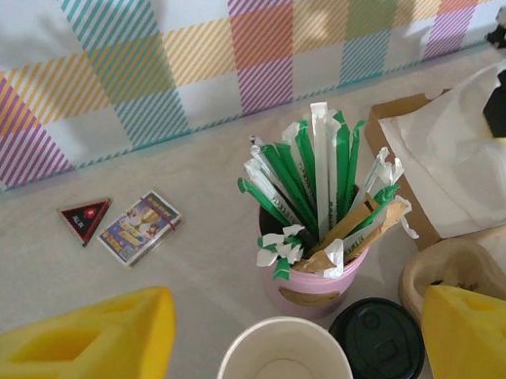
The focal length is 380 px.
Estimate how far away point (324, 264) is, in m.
0.245
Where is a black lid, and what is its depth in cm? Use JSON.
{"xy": [382, 343], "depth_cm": 35.7}
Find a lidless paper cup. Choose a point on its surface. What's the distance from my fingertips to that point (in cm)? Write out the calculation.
Where the fingertips would meet: pixel (298, 307), depth ≈ 9.3 cm
Lidless paper cup: pixel (289, 359), depth ≈ 33.8 cm
Ahead = object depth - fingertip depth = 33.8 - 9.3 = 24.5 cm
Right of the fingertips ≈ -0.6 cm
Down from the fingertips ≈ 13.9 cm
Total distance = √(ahead² + right² + down²) = √(24.5² + (-0.6)² + 13.9²) = 28.2 cm
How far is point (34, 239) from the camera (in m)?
0.478
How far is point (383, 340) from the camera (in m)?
0.358
